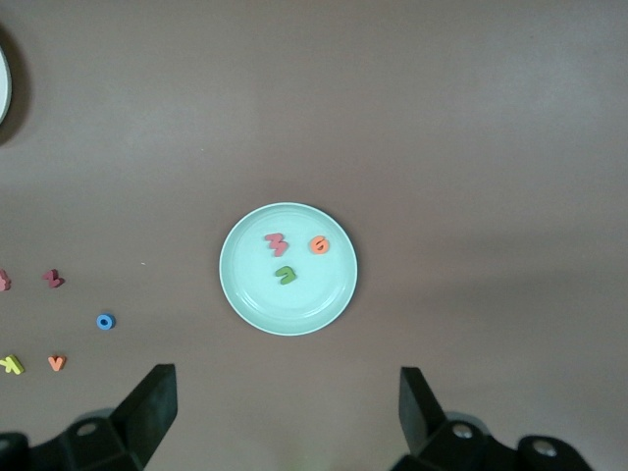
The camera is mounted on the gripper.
Prompt: Estimate how much forward motion is left before the fingertips draw level with the blue plate at [276, 303].
Response: about 0.406 meters

Prompt: Could you work out how far sideways the hand must move to line up with the blue plate at [276, 303]?
Response: left: 0.046 meters

